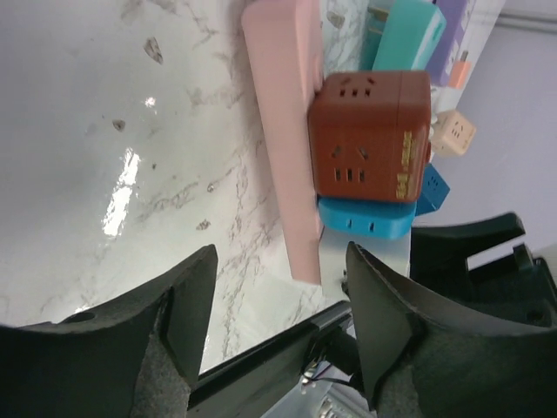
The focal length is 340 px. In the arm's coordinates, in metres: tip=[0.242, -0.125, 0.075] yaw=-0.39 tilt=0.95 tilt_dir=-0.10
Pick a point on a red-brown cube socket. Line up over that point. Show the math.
Red-brown cube socket: pixel (370, 135)
Where the gripper would land: (176, 199)
Error right in the image ≈ 0.059 m
Error up in the image ≈ 0.036 m
Image right, in the arm's axes = (cos(yaw), sin(yaw)) = (cos(-0.39), sin(-0.39)) = (0.925, -0.380)
Image up, in the arm's axes = (-sin(yaw), cos(yaw)) = (0.380, 0.925)
Move = error right × image right + error up × image up = 0.059 × (0.925, -0.380) + 0.036 × (0.380, 0.925) = (0.068, 0.011) m
Target = tip + move = (0.242, -0.125) + (0.068, 0.011) = (0.310, -0.114) m
Distance to move = √(0.068² + 0.011²) = 0.069 m
Lined up already (within 0.02 m)? 0.069 ≥ 0.02, so no
